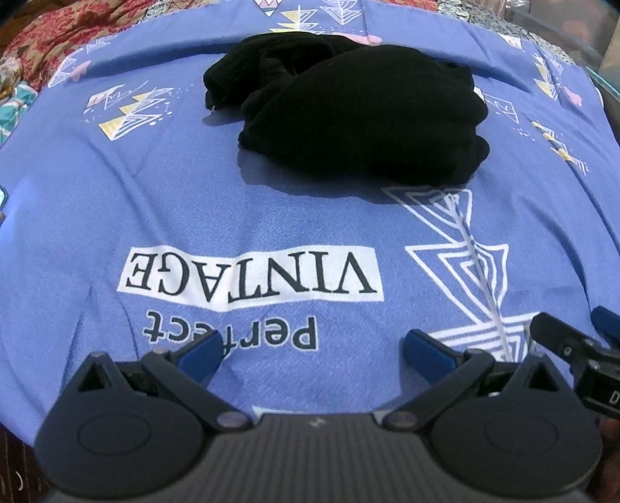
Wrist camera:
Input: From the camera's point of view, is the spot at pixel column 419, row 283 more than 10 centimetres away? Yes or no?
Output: Yes
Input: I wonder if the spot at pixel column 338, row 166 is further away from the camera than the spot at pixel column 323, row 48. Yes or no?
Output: No
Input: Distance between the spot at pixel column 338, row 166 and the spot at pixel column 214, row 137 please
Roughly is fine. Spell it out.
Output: Thirteen centimetres
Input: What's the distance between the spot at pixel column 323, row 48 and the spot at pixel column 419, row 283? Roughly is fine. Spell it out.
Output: Twenty-five centimetres
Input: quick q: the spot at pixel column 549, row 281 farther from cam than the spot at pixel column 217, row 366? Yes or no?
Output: Yes
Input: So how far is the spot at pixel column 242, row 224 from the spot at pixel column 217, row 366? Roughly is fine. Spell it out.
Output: Nine centimetres
